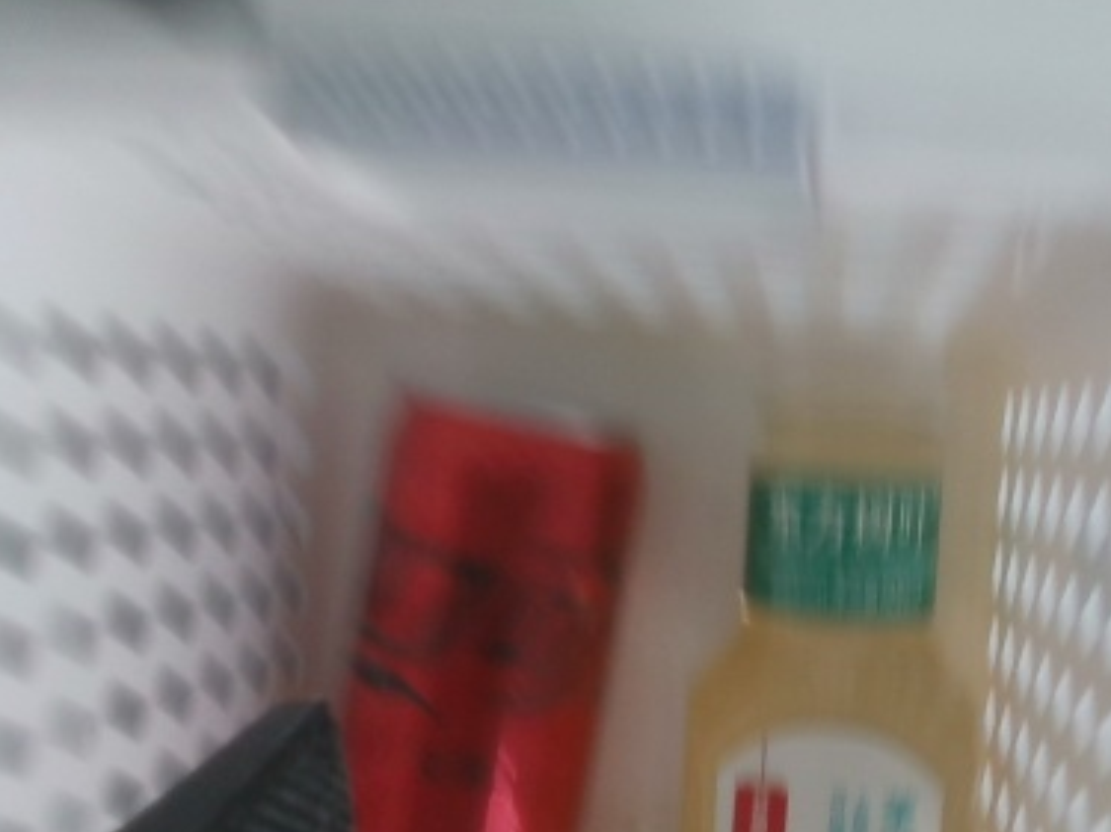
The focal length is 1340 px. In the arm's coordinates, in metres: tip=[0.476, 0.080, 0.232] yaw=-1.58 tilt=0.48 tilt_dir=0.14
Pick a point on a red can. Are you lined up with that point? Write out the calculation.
Red can: pixel (475, 685)
Where the gripper would land: (828, 643)
Gap right in the image ≈ -0.068 m
Gap up in the image ≈ -0.002 m
Image right, in the arm's axes = (cos(yaw), sin(yaw)) = (cos(-1.58), sin(-1.58)) = (-0.009, -1.000)
Image up, in the arm's axes = (-sin(yaw), cos(yaw)) = (1.000, -0.009)
Move = gap right × image right + gap up × image up = -0.068 × (-0.009, -1.000) + (-0.002) × (1.000, -0.009) = (-0.001, 0.068) m
Target = tip + move = (0.476, 0.080) + (-0.001, 0.068) = (0.475, 0.148) m
Length of the move = √((-0.001)² + 0.068²) = 0.068 m
Lined up (within 0.02 m)? 0.068 ≥ 0.02, so no
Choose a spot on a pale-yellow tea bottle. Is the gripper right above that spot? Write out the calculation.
Pale-yellow tea bottle: pixel (833, 756)
Where the gripper would land: (828, 643)
Gap right in the image ≈ 0.001 m
Gap up in the image ≈ -0.016 m
Image right, in the arm's axes = (cos(yaw), sin(yaw)) = (cos(-1.58), sin(-1.58)) = (-0.009, -1.000)
Image up, in the arm's axes = (-sin(yaw), cos(yaw)) = (1.000, -0.009)
Move = gap right × image right + gap up × image up = 0.001 × (-0.009, -1.000) + (-0.016) × (1.000, -0.009) = (-0.016, -0.001) m
Target = tip + move = (0.476, 0.080) + (-0.016, -0.001) = (0.460, 0.079) m
Length of the move = √((-0.016)² + (-0.001)²) = 0.016 m
Lined up (within 0.02 m)? 0.016 < 0.02, so yes
